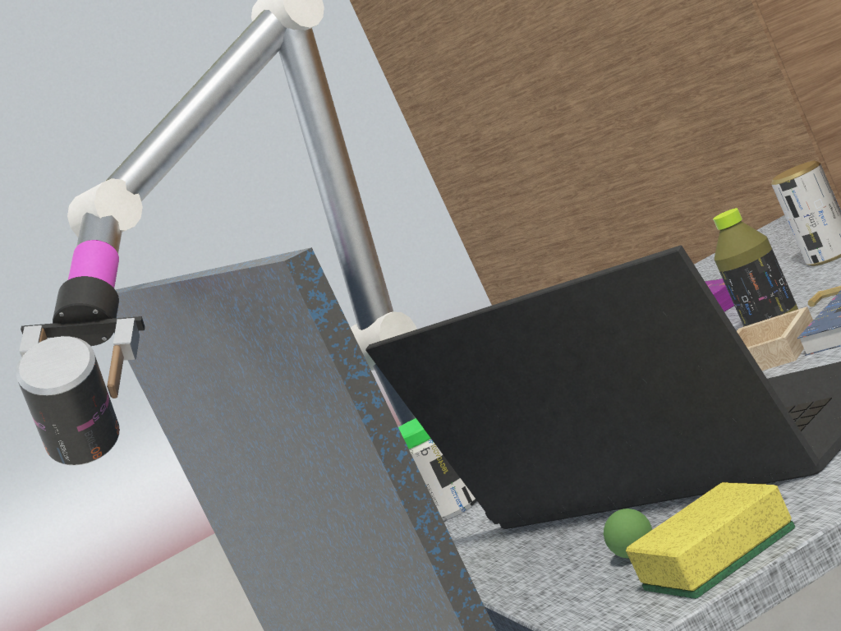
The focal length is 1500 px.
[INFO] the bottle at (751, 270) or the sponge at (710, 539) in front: sponge
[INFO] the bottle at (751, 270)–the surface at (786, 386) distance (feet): 0.9
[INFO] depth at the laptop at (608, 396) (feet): 4.2
